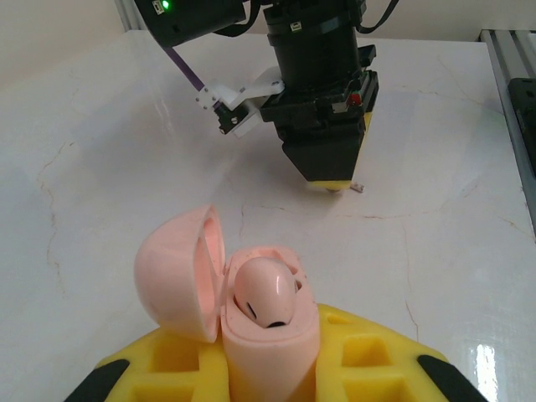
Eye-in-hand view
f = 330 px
Prompt: If a vertical line swept across the image from right to left, which would it hit last: the lid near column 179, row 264 or the tiny pale pink stemmed earbud near column 265, row 284?
Response: The lid.

Prompt: If the robot turned its wrist camera as little as possible so that the lid just slipped out of view, would it turn right or left?
Response: Right.

